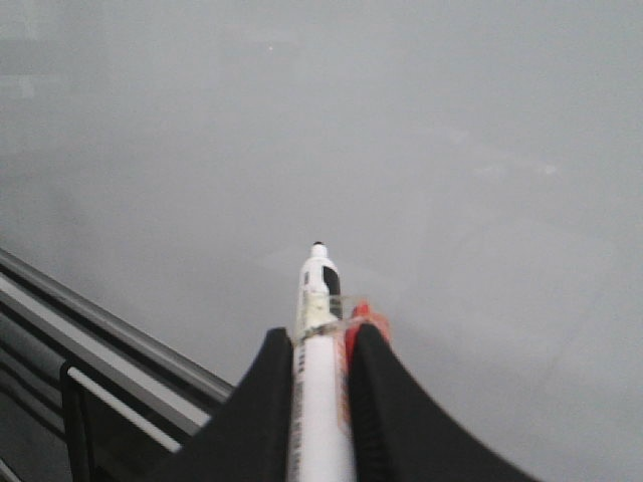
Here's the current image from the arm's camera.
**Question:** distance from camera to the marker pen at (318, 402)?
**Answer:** 8.8 centimetres

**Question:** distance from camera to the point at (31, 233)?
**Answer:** 51.8 centimetres

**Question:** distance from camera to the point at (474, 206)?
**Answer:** 24.8 centimetres

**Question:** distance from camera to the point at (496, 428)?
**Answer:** 27.0 centimetres

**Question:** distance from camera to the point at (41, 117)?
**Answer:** 44.9 centimetres

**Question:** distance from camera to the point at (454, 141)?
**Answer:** 24.5 centimetres

